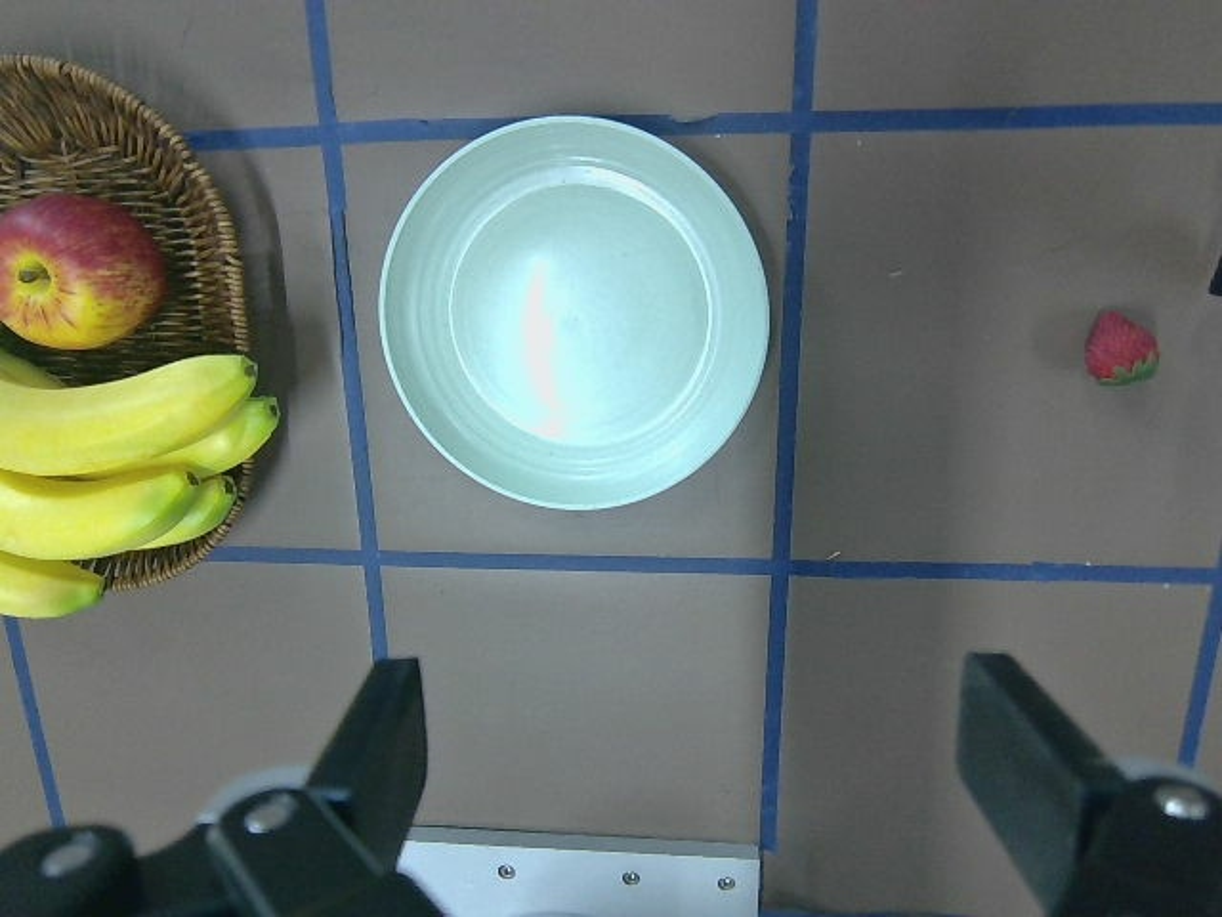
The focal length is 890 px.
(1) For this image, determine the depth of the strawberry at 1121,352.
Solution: 43.1 centimetres
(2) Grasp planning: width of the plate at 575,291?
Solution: 19.8 centimetres
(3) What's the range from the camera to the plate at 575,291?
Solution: 46.5 centimetres
